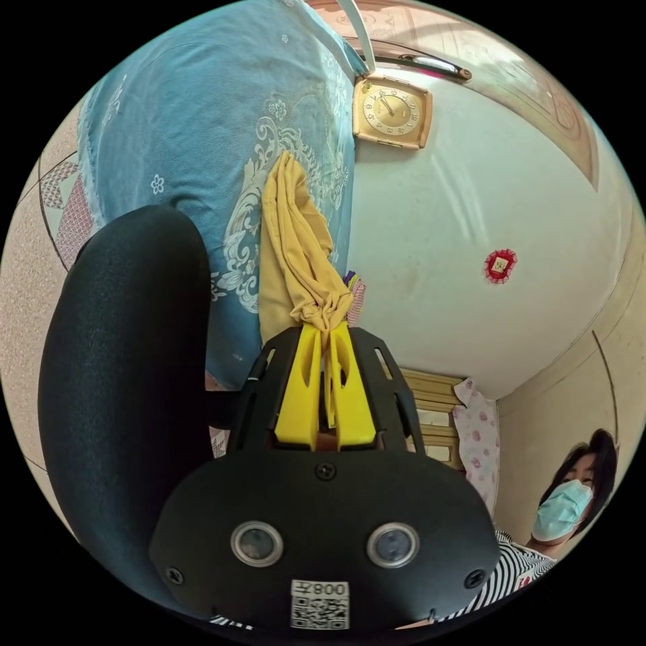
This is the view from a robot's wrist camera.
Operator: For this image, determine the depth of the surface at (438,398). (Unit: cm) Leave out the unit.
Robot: 199.0
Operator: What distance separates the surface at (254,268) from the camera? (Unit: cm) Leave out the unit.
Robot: 28.8
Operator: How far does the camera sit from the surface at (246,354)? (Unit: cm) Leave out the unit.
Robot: 41.4
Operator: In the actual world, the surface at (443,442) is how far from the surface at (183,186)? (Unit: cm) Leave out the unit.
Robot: 260.2
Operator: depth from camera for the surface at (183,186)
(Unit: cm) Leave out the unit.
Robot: 13.7
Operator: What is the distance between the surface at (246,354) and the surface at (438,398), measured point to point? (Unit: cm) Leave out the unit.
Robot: 235.7
